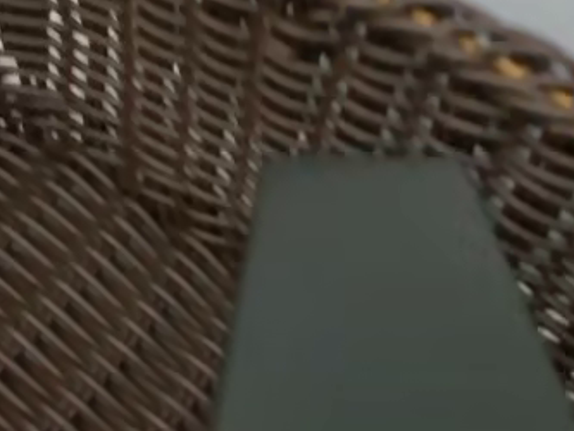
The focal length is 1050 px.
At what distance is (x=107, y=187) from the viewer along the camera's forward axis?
0.999 ft

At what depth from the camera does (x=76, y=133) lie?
308 mm

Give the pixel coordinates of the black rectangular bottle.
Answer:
(380, 392)

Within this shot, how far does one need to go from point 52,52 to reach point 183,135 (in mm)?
44

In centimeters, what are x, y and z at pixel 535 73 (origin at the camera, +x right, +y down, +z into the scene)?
(5.0, -2.9, 21.0)

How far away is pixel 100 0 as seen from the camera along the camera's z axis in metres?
0.27

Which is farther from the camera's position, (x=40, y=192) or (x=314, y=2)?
(x=40, y=192)

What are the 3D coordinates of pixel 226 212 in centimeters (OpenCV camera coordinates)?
(-1.7, -0.1, 29.3)

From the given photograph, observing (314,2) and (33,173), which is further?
(33,173)

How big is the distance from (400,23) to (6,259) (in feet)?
0.45

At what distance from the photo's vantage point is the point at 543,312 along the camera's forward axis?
0.25 metres

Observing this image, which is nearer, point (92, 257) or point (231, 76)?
point (231, 76)

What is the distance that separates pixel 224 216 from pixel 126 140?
0.04 m

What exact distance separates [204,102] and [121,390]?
7.7cm

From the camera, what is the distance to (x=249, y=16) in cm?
24.1

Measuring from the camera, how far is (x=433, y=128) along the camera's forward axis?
22.9 centimetres

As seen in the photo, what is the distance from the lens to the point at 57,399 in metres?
0.27

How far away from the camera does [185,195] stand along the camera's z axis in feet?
0.98
